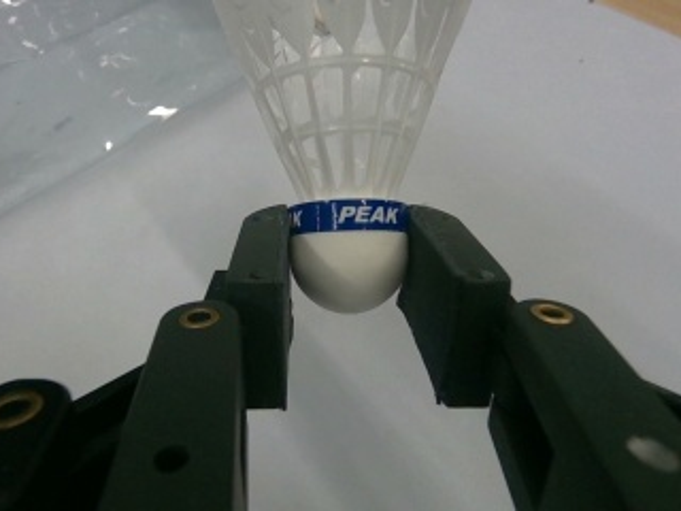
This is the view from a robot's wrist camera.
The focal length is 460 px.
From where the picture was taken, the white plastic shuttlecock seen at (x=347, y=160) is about 10 cm away.
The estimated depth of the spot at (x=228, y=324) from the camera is 7 cm.
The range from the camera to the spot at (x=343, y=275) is 10 cm.
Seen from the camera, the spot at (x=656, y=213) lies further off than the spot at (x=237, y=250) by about 12 cm.
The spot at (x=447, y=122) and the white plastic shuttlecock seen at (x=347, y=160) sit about 15 cm from each other.
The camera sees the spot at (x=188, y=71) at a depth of 26 cm.
